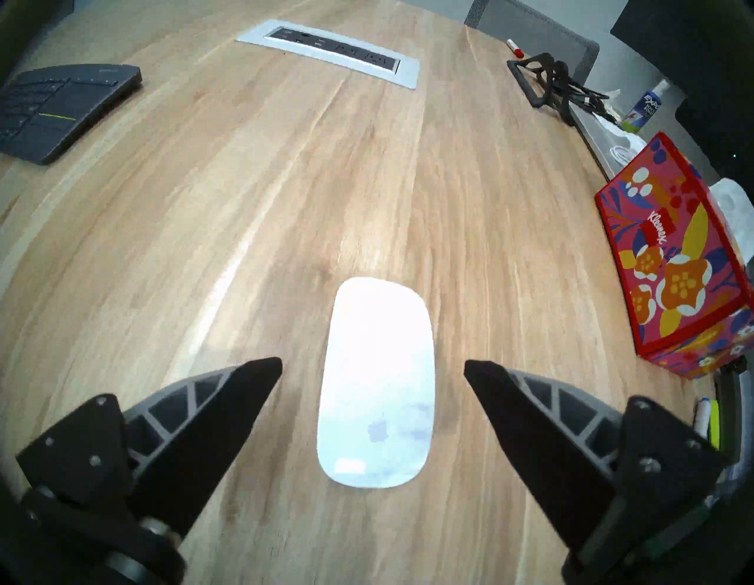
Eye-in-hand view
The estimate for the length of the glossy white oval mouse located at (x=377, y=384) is 118 millimeters.
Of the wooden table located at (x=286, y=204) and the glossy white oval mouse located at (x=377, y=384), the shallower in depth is the glossy white oval mouse.
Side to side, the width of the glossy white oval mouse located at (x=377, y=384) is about 65 millimeters.
